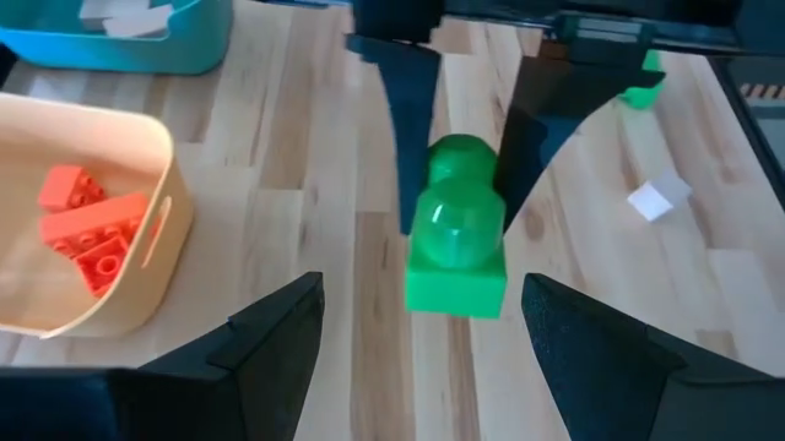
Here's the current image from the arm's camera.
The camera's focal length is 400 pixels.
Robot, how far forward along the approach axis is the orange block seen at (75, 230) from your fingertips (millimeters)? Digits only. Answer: 155
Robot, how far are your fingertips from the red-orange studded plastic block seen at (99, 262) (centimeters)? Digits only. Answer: 26.8
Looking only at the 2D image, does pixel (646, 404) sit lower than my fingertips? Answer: yes
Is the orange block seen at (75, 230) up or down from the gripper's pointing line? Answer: down
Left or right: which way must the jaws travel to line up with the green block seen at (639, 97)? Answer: right
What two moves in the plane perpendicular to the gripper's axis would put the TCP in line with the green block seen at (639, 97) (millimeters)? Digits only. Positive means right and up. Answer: 239, 40
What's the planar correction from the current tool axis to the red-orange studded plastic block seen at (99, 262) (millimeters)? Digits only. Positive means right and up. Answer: -215, -62
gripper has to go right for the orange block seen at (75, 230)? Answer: no
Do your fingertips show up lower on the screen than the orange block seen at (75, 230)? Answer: yes
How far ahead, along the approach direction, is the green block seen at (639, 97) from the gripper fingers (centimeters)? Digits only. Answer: 32.9
